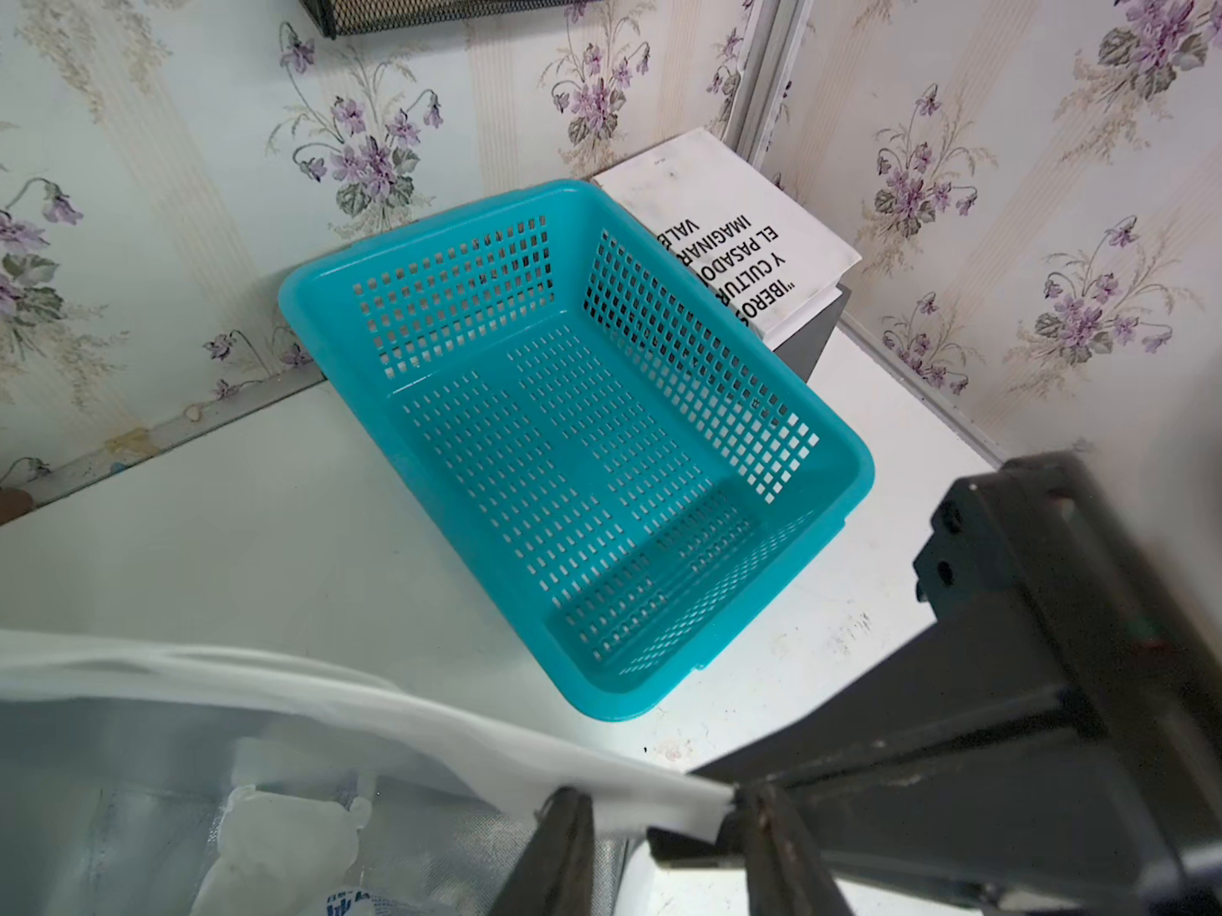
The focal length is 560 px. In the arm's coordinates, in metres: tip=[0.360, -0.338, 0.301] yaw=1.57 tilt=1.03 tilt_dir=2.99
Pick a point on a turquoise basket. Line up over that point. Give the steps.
Turquoise basket: pixel (630, 468)
Going straight down, the gripper lands at: (661, 815)
Gap right in the picture ≈ 0.034 m, ignoring height (the point only appears left of the landing spot because of the viewpoint)
Gap up in the picture ≈ 0.256 m
Picture right, in the arm's axes = (cos(yaw), sin(yaw)) = (cos(1.57), sin(1.57)) = (0.001, 1.000)
Picture up, in the arm's axes = (-sin(yaw), cos(yaw)) = (-1.000, 0.001)
Move = gap right × picture right + gap up × picture up = 0.034 × (0.001, 1.000) + 0.256 × (-1.000, 0.001) = (-0.256, 0.034) m
New position = tip + move = (0.360, -0.338) + (-0.256, 0.034) = (0.104, -0.304) m
Distance to move = √((-0.256)² + 0.034²) = 0.258 m
Lined up before moving (within 0.02 m)? 0.258 ≥ 0.02, so no
